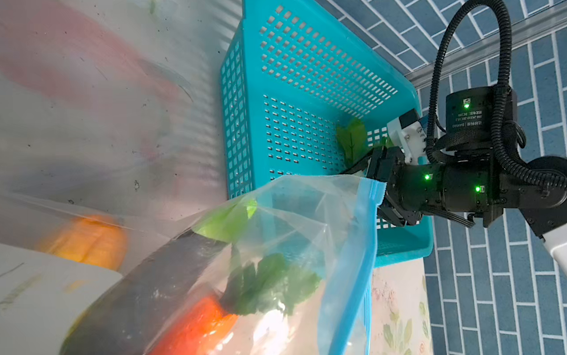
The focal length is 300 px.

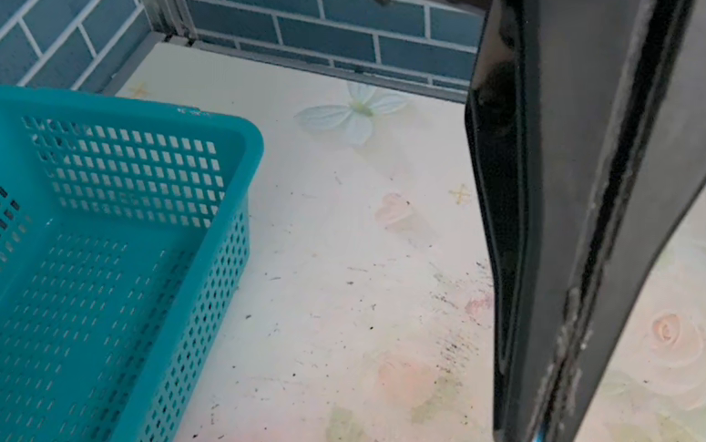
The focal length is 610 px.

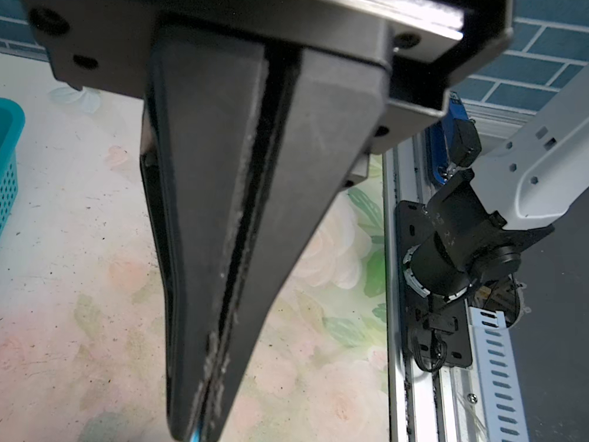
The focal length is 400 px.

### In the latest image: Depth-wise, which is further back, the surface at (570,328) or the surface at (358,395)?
The surface at (570,328).

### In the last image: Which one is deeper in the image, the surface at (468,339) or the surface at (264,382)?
The surface at (468,339).

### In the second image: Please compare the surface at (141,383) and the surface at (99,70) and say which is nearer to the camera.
The surface at (141,383).

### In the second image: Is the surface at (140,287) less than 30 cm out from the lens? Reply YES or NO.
NO.

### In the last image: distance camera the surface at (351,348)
About 46.3 cm.

